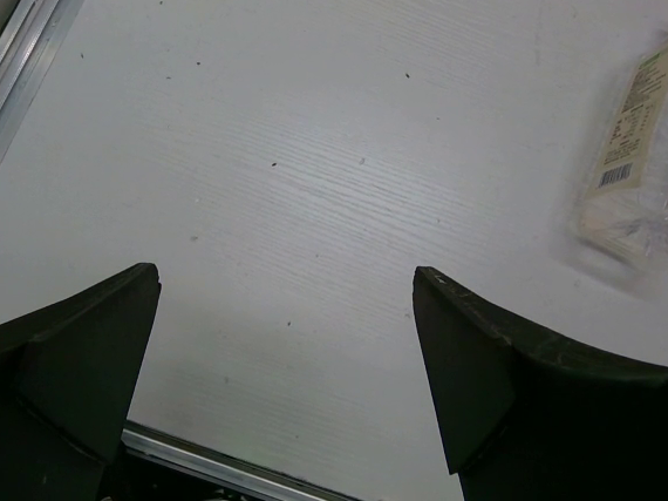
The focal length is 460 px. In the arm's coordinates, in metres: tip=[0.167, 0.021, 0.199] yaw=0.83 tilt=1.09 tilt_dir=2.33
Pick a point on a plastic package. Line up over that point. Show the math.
Plastic package: at (632, 201)
Spot straight below the gripper: (260, 298)
Error right in the image ~ 0.258 m
Error up in the image ~ 0.066 m
Image right, in the arm's axes = (cos(yaw), sin(yaw)) = (cos(0.83), sin(0.83)) = (0.675, 0.738)
Image up, in the arm's axes = (-sin(yaw), cos(yaw)) = (-0.738, 0.675)
Move = error right * image right + error up * image up = 0.258 * (0.675, 0.738) + 0.066 * (-0.738, 0.675) = (0.125, 0.235) m
New position = tip + move = (0.167, 0.021) + (0.125, 0.235) = (0.292, 0.256) m
Distance to move = sqrt(0.125**2 + 0.235**2) = 0.266 m
Lined up before moving (within 0.02 m)? 0.266 >= 0.02, so no
